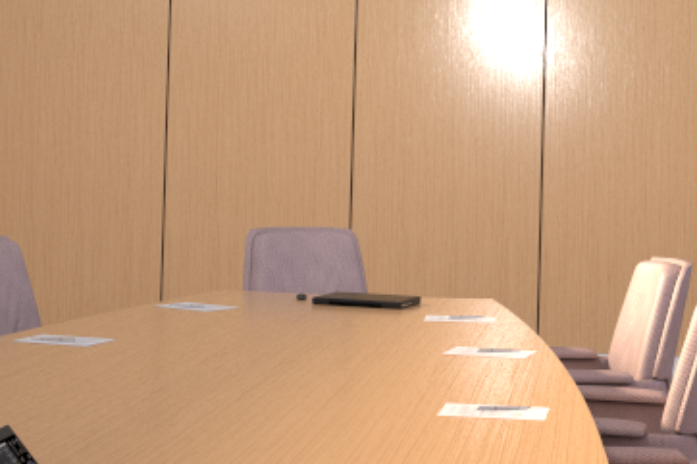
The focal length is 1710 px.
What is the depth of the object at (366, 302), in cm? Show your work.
Edge pixels: (311, 297), (420, 303)
True size ~ 38.0 cm
Size in the image = sqrt((420 - 311)**2 + (303 - 297)**2) = 109 px
Distance from the camera = focal length * true size / size in the image = 1710 * 38.0 / 109 = 596.1 cm
